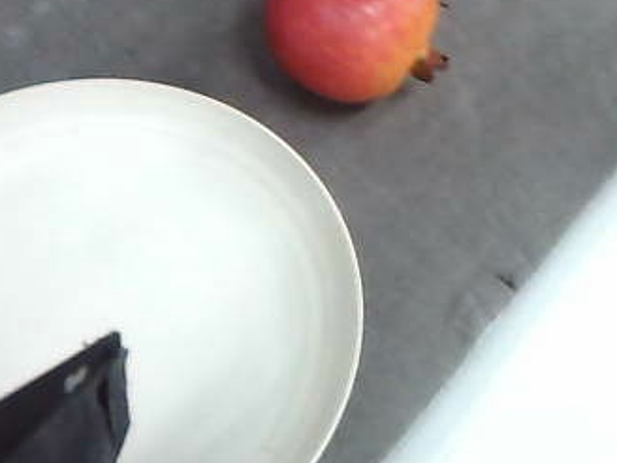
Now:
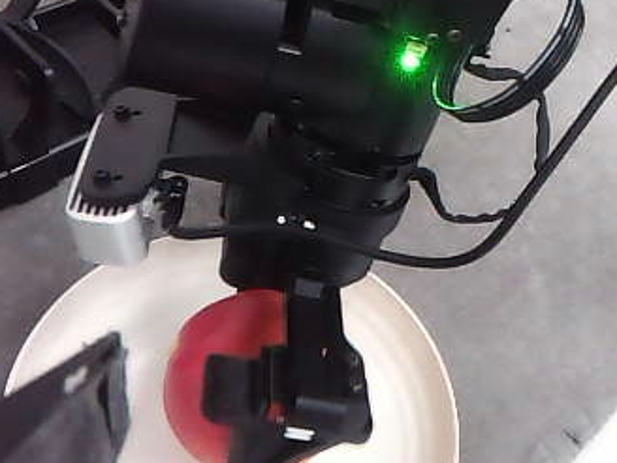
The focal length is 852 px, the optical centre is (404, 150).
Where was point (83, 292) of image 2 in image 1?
out of view
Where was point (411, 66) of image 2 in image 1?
moved
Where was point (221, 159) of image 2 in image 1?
moved
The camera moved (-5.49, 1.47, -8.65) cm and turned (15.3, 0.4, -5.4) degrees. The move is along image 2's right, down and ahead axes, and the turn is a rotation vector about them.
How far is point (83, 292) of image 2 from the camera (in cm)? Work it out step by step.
Same point in image 1: out of view, so can't triangulate
Depth ≈ 40.6 cm
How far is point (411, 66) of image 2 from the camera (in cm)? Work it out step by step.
Same point in image 1: it moved, so can't triangulate
Depth ≈ 27.4 cm
